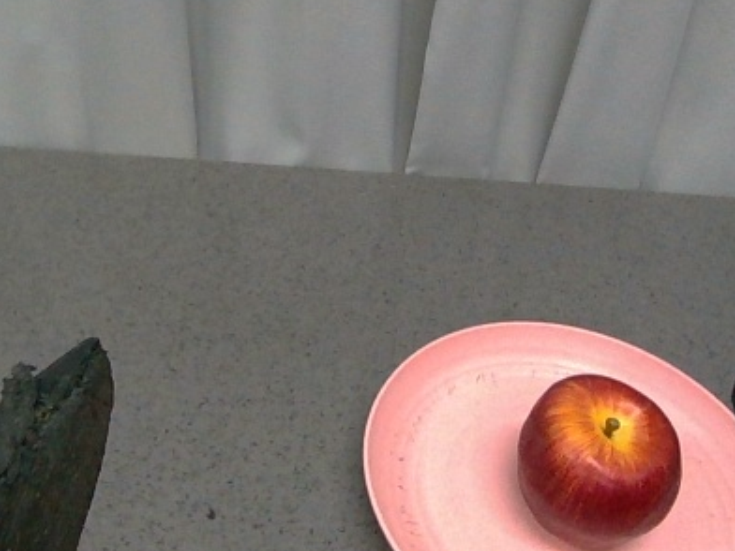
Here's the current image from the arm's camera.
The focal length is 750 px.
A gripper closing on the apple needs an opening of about 7.9 cm.
